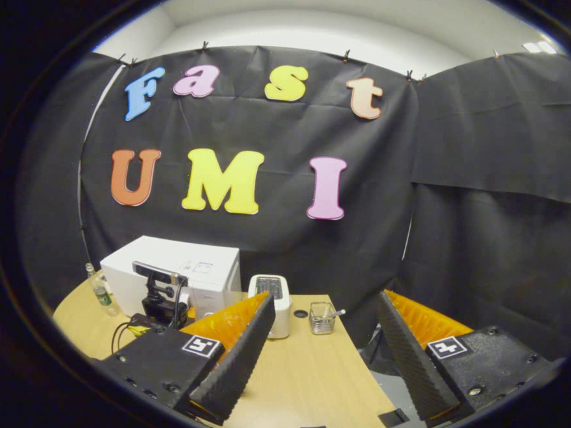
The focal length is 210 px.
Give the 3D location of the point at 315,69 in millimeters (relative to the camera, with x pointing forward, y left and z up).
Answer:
(788, -110, 823)

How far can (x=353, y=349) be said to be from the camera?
1.560 feet

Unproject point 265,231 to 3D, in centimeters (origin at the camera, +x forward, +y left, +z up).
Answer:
(87.9, 8.6, -8.3)

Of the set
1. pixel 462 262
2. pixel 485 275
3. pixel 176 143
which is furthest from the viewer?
pixel 176 143

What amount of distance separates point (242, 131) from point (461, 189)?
0.933 meters

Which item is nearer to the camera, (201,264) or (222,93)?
(201,264)

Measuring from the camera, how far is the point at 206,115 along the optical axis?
798 millimetres

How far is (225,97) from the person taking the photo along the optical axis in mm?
806

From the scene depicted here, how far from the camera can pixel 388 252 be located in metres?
0.869

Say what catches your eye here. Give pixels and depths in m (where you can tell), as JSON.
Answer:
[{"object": "wooden table", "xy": [299, 372]}, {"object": "microwave", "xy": [202, 269], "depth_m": 0.545}]

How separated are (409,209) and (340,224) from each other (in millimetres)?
341

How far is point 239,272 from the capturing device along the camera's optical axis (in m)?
0.730

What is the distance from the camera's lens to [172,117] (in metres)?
0.735

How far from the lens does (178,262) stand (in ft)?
1.851

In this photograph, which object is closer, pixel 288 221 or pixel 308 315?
pixel 308 315

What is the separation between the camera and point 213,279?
0.498 metres

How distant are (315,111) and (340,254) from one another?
29.63 inches

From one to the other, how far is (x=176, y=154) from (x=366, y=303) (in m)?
1.217
